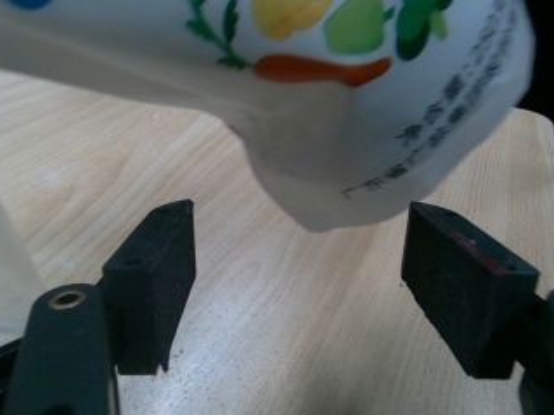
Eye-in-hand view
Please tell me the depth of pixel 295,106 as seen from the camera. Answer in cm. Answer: About 7 cm
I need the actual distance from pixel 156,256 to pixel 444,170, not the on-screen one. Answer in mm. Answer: About 65 mm
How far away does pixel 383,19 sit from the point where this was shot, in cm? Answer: About 6 cm
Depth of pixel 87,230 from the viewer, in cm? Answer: About 19 cm
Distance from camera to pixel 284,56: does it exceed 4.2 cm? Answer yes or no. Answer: Yes
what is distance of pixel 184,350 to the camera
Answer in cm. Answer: About 14 cm
